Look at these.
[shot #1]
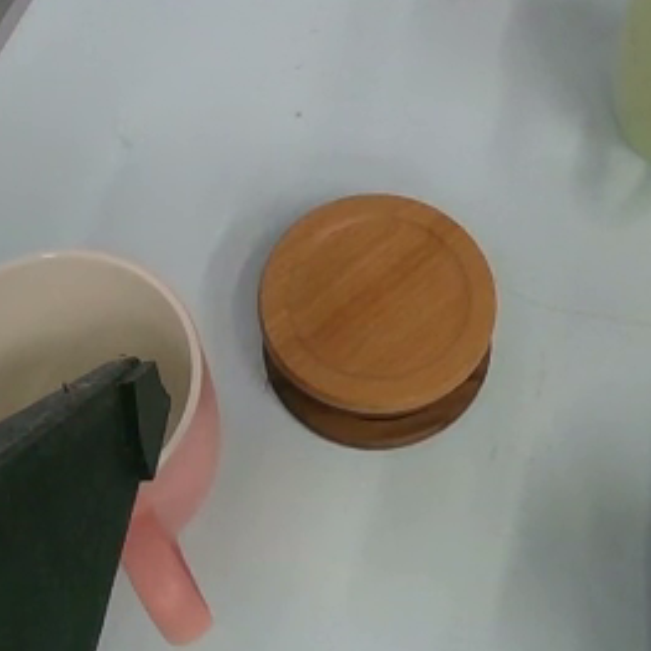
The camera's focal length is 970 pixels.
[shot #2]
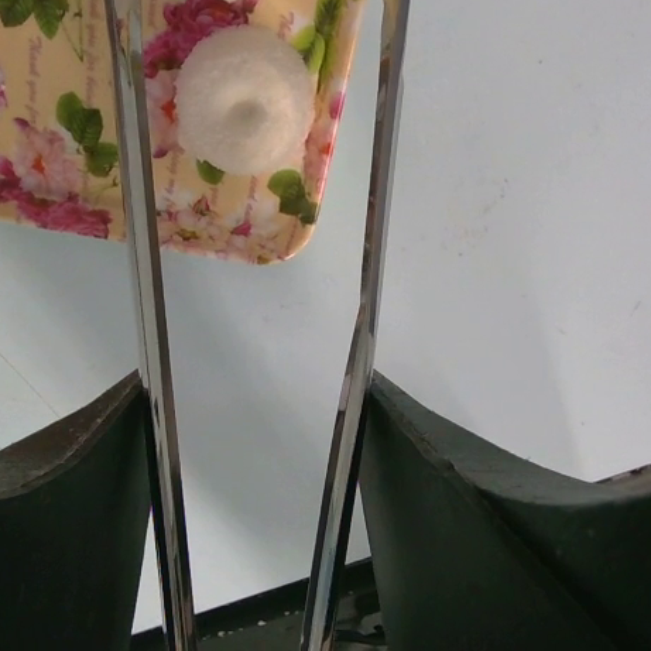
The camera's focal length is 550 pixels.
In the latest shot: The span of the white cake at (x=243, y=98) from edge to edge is 5.3 centimeters.
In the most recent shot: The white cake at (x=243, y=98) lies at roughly 20.3 centimeters from the camera.
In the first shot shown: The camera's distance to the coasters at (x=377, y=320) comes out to 36.3 centimeters.
